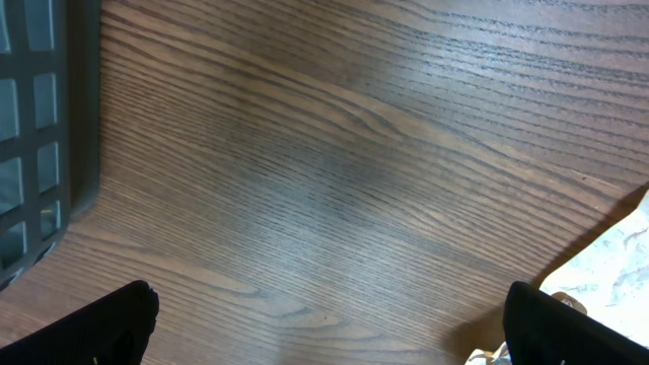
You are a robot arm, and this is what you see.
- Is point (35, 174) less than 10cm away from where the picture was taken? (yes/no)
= No
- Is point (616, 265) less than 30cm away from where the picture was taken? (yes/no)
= Yes
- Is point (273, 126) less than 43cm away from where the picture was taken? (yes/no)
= Yes
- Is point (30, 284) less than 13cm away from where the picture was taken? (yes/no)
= No
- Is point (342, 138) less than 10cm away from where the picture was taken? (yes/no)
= No
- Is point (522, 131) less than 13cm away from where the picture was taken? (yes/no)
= No
